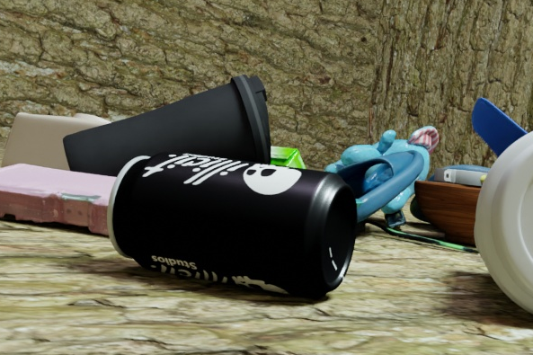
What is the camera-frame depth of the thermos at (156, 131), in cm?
91.2
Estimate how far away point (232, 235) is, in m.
0.49
